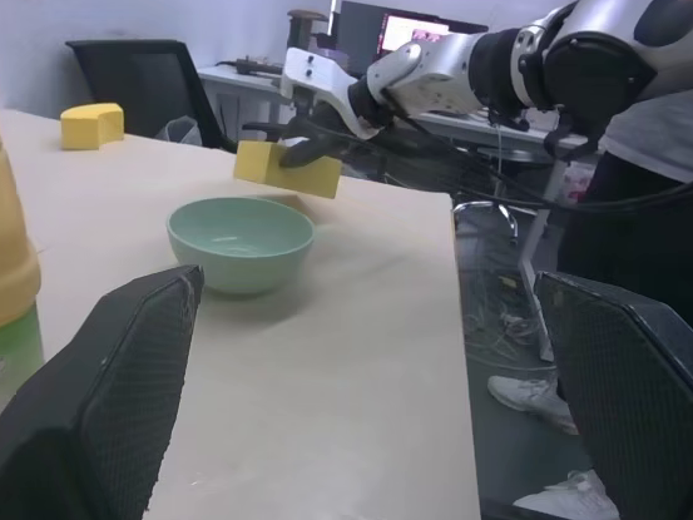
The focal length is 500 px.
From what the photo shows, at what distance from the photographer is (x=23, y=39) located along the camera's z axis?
87.3 centimetres

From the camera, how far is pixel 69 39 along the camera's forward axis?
97.9 cm

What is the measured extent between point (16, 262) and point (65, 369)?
9.7 centimetres

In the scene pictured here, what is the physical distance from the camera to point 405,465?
29.5 cm

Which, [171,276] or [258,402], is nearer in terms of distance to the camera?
[171,276]

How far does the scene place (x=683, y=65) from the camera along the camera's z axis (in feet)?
1.00

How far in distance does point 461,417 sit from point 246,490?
14.9 centimetres

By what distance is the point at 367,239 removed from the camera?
556 mm

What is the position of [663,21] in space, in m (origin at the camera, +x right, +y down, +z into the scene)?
(0.197, -0.148, 0.306)

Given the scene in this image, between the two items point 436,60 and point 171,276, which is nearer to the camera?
point 171,276

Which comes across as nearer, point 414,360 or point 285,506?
point 285,506

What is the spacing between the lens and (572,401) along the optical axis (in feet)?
0.29

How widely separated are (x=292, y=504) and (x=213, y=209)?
0.29 meters

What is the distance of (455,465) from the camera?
0.30m

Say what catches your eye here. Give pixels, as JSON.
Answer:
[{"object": "person", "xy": [651, 241]}]

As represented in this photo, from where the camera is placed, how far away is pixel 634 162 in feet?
2.73

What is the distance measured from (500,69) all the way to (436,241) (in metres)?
0.23

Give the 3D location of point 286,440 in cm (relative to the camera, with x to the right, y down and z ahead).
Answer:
(-3.7, 11.0, 30.0)
